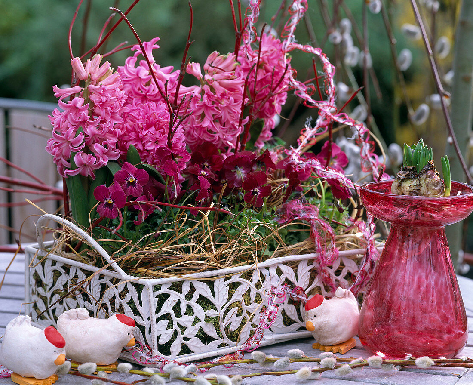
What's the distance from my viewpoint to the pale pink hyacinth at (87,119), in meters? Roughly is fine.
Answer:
about 0.81 m
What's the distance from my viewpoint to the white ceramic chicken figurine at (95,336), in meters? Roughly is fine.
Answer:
about 0.77 m
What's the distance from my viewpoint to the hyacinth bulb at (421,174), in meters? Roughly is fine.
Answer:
about 0.79 m
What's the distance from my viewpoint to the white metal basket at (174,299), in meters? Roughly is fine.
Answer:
about 0.80 m
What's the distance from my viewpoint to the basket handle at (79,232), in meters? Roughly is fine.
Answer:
about 0.79 m
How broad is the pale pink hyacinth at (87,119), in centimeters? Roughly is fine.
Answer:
about 8 cm
